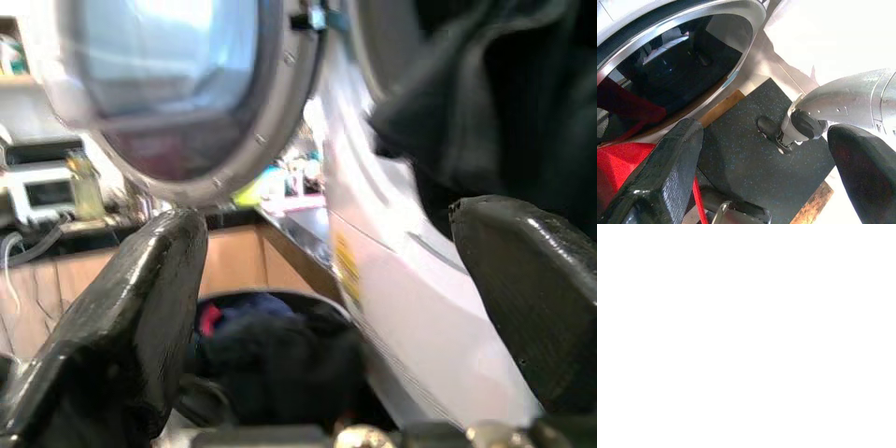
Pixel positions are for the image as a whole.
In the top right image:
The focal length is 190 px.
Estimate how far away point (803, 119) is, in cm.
40.1
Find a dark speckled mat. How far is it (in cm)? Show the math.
Position in the image: (756, 153)
Edges: (725, 113), (804, 203)
Size in the image = sqrt((804 - 725)^2 + (203 - 113)^2) = 120 px
Real size: about 47.2 cm
Depth = focal length * real size / size in the image = 190 * 47.2 / 120 = 74.7 cm
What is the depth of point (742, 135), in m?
0.75
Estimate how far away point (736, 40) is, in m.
0.54
